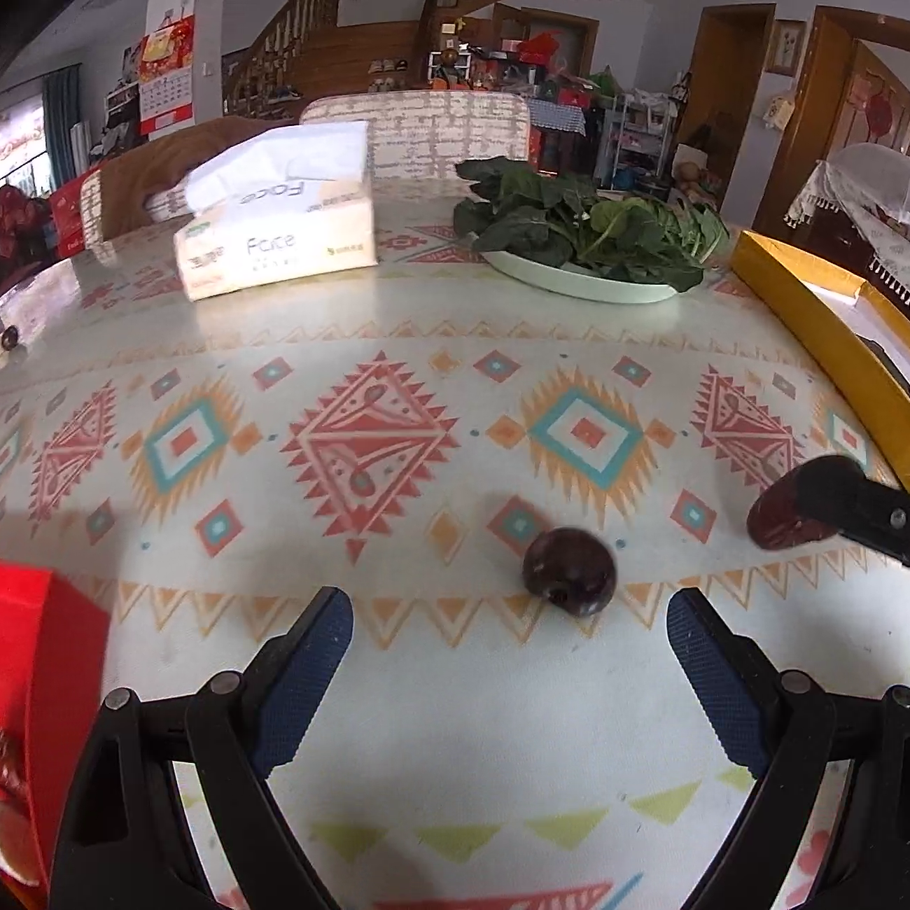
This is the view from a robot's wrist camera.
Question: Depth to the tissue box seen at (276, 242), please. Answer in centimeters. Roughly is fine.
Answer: 22 cm or so.

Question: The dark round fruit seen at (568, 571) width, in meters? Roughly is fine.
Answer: About 0.03 m.

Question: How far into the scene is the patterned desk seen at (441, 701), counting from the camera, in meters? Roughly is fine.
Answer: 0.11 m from the camera.

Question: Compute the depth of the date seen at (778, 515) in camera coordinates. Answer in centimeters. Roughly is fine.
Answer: It's about 13 cm away.

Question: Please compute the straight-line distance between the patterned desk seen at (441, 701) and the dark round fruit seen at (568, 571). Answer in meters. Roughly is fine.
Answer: About 0.05 m, straight-line.

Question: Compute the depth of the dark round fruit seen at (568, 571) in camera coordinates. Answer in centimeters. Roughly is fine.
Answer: Its depth is about 12 cm.

